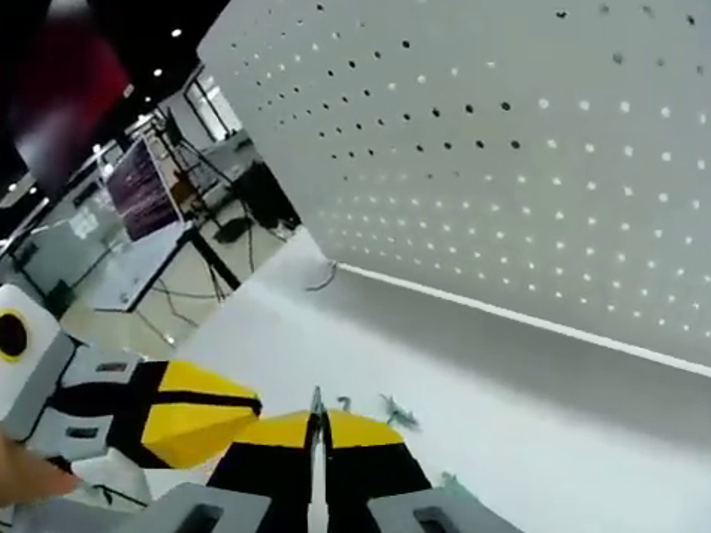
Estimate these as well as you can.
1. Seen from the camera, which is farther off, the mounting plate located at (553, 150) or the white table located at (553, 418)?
the white table
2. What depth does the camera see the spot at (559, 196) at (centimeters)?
17.2 centimeters
